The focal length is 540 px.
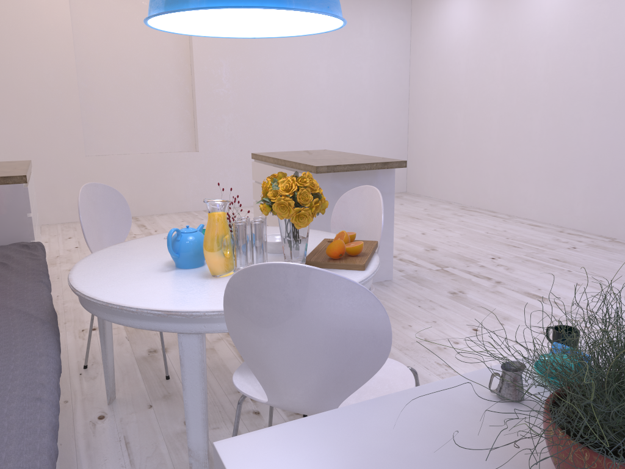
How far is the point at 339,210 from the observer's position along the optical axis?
2.55 metres

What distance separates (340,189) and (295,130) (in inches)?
138

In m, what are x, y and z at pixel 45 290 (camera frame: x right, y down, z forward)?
(-1.07, 0.23, 2.18)

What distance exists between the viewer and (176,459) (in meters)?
1.88

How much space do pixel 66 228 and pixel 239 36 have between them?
4.47m

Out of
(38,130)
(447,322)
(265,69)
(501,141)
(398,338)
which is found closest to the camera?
(398,338)

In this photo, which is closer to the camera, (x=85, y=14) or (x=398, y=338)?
(x=398, y=338)

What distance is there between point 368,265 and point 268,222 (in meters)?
2.23

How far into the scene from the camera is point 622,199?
15.7 ft

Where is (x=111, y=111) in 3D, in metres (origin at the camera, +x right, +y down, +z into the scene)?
(-2.22, -1.36, 5.97)

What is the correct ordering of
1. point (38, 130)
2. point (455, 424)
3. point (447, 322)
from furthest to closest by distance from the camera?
point (38, 130), point (447, 322), point (455, 424)

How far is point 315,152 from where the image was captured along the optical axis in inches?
165

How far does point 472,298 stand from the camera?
340 centimetres

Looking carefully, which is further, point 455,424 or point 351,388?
point 351,388

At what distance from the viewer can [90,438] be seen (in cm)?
200

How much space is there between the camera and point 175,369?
253cm

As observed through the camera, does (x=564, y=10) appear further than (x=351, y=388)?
Yes

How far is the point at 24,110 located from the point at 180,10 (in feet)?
16.4

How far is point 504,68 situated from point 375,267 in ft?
15.6

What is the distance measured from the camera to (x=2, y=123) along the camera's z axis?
214 inches

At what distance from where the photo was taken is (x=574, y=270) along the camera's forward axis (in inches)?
156

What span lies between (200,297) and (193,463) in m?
0.52

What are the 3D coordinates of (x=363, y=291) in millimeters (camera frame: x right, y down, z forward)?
(114, 128, 1210)
